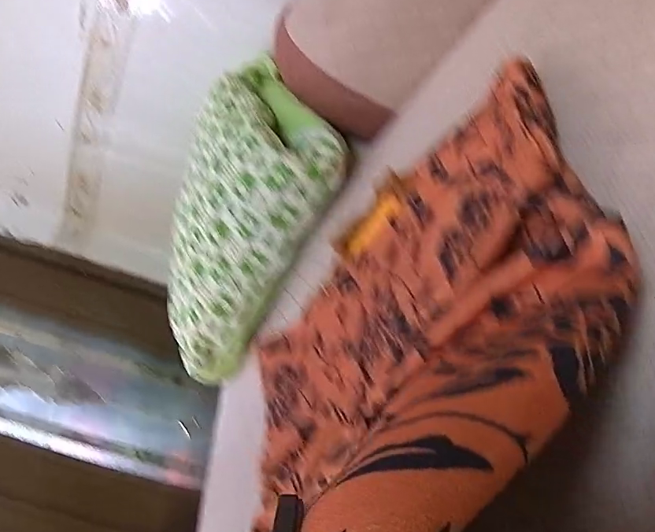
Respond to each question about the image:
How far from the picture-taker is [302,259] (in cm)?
78.4

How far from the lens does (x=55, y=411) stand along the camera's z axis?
3.563ft

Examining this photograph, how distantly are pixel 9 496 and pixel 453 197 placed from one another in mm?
1165

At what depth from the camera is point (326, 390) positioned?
44.6 cm

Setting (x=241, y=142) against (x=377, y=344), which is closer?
(x=377, y=344)

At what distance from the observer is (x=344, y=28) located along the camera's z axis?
662 mm

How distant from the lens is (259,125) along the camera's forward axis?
749 mm

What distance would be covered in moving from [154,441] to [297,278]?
28.66 inches

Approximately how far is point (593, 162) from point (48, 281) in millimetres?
1437

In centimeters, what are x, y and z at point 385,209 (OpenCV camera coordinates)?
(6.2, -6.2, 51.5)

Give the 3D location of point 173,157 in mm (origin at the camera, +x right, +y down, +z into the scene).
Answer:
(-399, -300, 1215)

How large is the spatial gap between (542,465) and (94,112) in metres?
1.24

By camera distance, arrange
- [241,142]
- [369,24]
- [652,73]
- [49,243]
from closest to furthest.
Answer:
[652,73]
[369,24]
[241,142]
[49,243]

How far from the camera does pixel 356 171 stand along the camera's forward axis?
73.8cm

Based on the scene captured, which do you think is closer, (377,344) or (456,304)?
(456,304)

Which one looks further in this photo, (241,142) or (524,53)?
(241,142)

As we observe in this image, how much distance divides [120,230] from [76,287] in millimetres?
223

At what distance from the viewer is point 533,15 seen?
0.41m

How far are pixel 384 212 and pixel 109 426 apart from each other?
1.01 metres

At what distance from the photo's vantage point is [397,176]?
20.19 inches

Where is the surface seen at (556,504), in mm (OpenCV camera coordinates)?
(116, 111, 197)

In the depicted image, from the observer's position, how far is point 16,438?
0.97 m

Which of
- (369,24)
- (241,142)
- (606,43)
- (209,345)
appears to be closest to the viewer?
(606,43)
